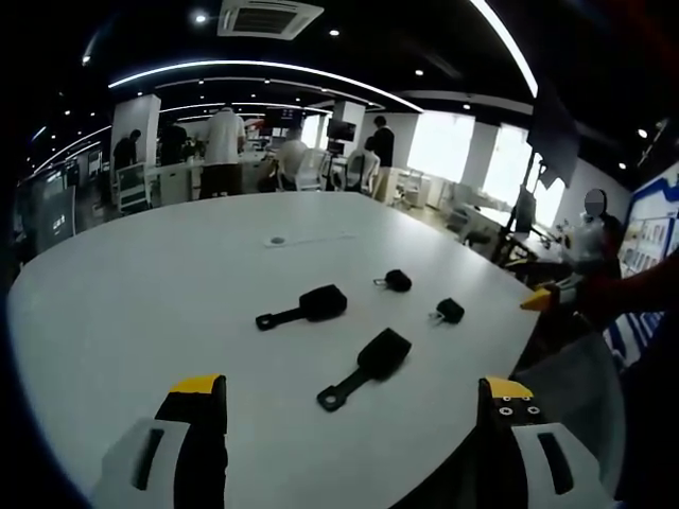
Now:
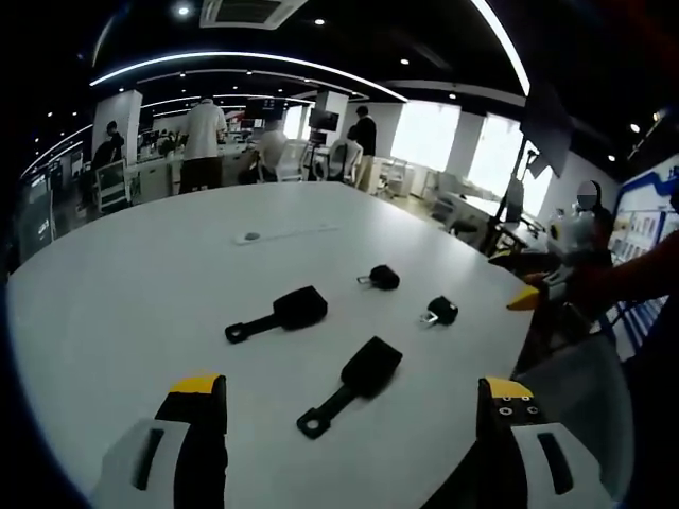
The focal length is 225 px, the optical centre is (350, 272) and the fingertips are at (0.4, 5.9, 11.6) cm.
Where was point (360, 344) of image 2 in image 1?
[374, 333]
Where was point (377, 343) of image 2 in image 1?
[389, 333]
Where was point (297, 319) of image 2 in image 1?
[320, 312]
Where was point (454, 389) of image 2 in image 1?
[458, 379]
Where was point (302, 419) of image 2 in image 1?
[322, 394]
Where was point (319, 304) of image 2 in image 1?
[340, 300]
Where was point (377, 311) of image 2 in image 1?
[390, 309]
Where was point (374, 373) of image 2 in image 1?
[386, 358]
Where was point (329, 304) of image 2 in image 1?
[348, 300]
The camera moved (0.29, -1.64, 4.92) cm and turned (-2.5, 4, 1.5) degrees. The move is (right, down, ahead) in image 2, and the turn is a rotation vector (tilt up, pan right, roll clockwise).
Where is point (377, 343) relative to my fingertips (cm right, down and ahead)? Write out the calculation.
In image 1: (389, 333)
Lens distortion: small
Corrected for the turn = (389, 333) rotated by (2.5, -4, -1.5) degrees = (374, 321)
Disparity in y = 321 − 343 = -22 px
Pixels from centre = 321 − 272 = 49 px
Depth = (focal length × move down − pixels from centre × move ahead) / disparity = (225 × (-1.64) − 49 × 4.92) / (-22) = (-369 − 241.08) / (-22) = -610.08 / (-22) = 27.7 cm
Right of the camera ≈ 3.4 cm
Down from the camera ≈ 9.0 cm
Offset = (right, down, depth) − fingertips = (3.4, 9.0, 27.7) − (0.4, 5.9, 11.6) = (3.0, 3.1, 16.1) cm
Would the fingertips close on that exact spot? no
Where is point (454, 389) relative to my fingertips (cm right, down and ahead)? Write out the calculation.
In image 1: (458, 379)
Lens distortion: too large to triangulate
Depth by eye ≈ 26.3 cm
Right of the camera ≈ 14.7 cm
Down from the camera ≈ 16.6 cm
Offset = (right, down, depth) − fingertips = (14.7, 16.6, 26.3) − (0.4, 5.9, 11.6) = (14.3, 10.7, 14.7) cm
Would the fingertips close on that exact spot? no
